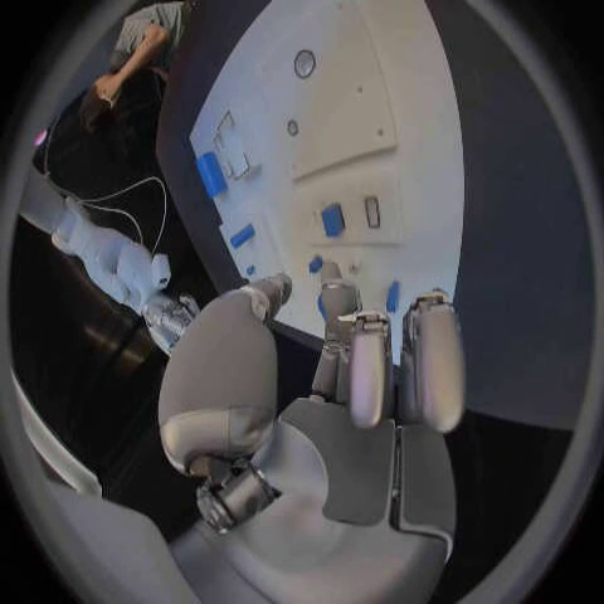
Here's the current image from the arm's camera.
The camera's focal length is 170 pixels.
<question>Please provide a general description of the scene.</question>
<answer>A grey robotic hand with several jointed fingers extends over a white board that holds a number of blue pieces and several outlined openings. Another pale robotic arm is visible at the left, and part of a person appears in the upper left corner. The view is circular, with dark surroundings at its edges.</answer>
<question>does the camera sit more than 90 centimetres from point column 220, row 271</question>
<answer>No</answer>
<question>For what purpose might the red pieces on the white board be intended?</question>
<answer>The pieces are blue, not red.</answer>
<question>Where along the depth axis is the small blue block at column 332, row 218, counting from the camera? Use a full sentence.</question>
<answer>The camera sees the small blue block at column 332, row 218 at a depth of 15.1 centimetres.</answer>
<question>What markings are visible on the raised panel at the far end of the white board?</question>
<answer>The panel bears dark-edged circular outlines and a few small dots.</answer>
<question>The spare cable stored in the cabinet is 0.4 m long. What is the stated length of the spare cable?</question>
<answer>The spare cable is stated to be 0.4 m long.</answer>
